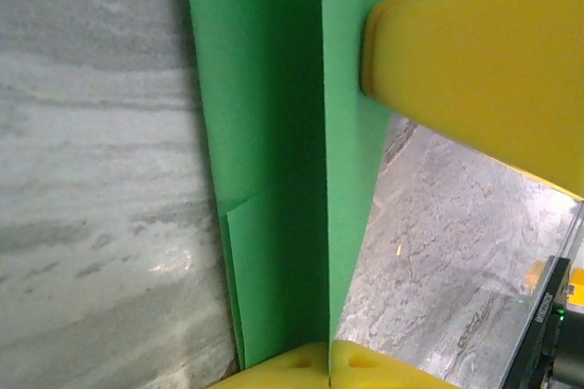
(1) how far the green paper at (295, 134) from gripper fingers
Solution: Distance is 5.2 cm.
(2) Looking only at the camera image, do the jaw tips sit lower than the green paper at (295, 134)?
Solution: Yes.
